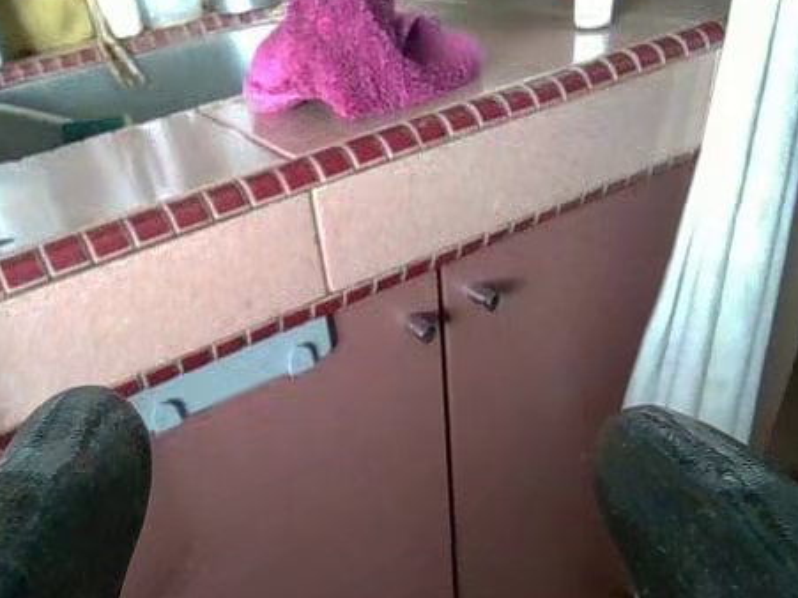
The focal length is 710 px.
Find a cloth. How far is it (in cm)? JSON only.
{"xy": [354, 50], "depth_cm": 37.5}
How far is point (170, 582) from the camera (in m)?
0.526
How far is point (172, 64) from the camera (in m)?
0.760
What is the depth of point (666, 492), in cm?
8.3
